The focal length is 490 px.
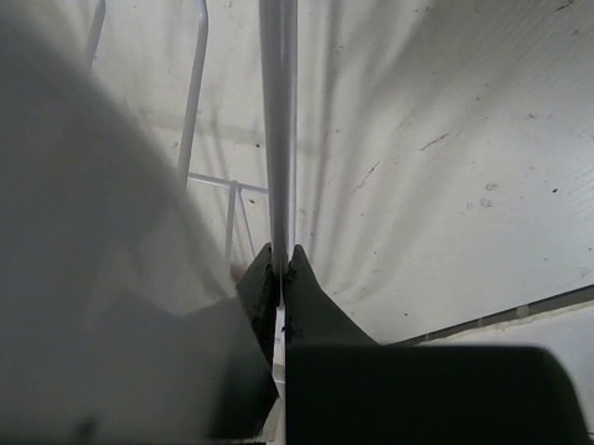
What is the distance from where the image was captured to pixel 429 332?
463mm

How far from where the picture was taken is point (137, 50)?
18.0cm

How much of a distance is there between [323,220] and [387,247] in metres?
0.046

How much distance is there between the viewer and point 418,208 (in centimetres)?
24.3

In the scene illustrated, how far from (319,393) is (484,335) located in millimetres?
421

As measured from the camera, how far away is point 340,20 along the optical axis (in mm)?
145

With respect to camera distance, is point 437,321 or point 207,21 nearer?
point 207,21

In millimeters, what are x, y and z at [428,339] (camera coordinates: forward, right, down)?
(479, 129, 114)

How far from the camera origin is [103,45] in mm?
182

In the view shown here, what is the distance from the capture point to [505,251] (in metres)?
0.265

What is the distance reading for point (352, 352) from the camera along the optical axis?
0.034 m

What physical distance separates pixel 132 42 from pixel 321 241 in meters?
0.172

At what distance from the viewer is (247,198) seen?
28.1 centimetres

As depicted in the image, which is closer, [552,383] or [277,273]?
[552,383]

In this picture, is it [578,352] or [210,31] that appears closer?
[210,31]

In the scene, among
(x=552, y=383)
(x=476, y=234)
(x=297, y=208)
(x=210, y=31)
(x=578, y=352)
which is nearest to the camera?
(x=552, y=383)

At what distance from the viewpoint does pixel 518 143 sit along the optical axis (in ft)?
0.585

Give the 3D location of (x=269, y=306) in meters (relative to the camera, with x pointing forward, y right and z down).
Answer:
(0.097, -0.005, 0.017)

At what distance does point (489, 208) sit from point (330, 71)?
0.110 m

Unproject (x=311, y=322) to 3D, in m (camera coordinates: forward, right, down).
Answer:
(0.086, 0.003, 0.018)

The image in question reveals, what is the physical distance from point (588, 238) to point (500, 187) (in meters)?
0.062

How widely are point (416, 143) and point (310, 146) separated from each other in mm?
47

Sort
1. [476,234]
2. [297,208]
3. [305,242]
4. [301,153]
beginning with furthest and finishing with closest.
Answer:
[305,242] → [297,208] → [476,234] → [301,153]
